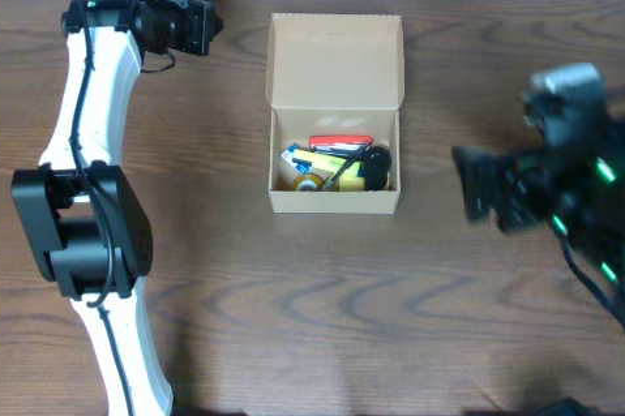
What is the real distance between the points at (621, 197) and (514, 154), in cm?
11.8
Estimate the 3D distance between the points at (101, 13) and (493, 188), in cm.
44.2
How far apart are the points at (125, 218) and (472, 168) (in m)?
0.306
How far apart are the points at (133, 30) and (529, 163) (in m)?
0.430
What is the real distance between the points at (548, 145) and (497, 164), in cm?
4.5
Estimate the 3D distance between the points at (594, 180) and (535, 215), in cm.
11.3
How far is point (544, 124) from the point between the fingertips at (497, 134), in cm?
4.6
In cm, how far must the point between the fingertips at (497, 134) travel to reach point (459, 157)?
5.0
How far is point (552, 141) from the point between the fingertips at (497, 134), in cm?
5.1
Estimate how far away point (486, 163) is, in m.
0.477
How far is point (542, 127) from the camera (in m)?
0.572
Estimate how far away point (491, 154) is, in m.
0.483
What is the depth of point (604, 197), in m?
0.384
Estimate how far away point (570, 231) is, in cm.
44.5
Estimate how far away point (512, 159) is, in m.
0.473
